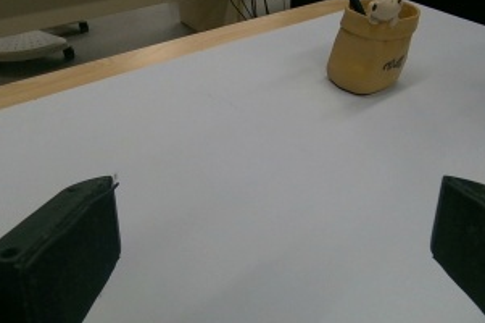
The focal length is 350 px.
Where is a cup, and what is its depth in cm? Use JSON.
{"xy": [368, 58], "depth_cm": 34.4}
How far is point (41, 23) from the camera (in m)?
1.238
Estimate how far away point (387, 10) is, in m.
0.307
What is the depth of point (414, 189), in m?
0.270
